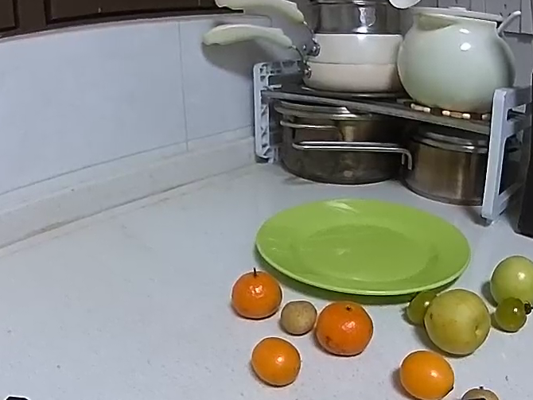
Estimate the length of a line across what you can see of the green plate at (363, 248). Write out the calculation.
Physical span ≈ 21.7 cm
Edge pixels: (256, 240), (469, 254)
Span in pixels = √((469 − 256)² + (254 − 240)²) = 213 px
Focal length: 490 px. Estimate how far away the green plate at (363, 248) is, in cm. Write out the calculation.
Distance = focal length × physical span / span in pixels = 490 × 21.7 / 213 = 49.9 cm
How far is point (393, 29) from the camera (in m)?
0.638
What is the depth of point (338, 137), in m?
0.661
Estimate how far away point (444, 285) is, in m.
0.437
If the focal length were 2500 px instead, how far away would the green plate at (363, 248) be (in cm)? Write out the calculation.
Distance = focal length × physical span / span in pixels = 2500 × 21.7 / 213 = 254.7 cm
